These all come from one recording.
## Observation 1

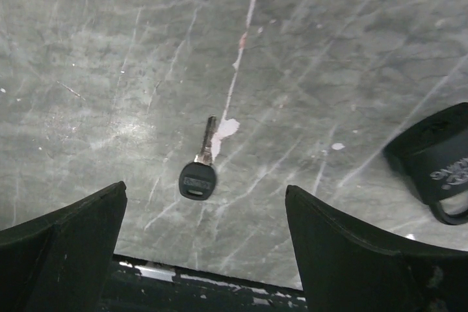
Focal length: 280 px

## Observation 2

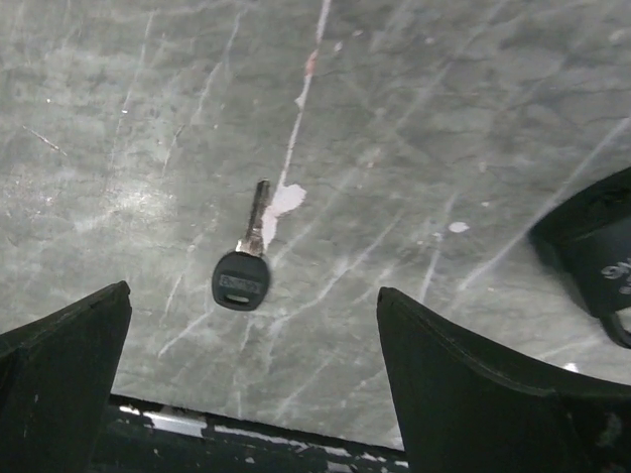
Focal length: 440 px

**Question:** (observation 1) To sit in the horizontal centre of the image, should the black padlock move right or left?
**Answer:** left

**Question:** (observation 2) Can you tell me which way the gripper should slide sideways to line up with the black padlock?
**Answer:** right

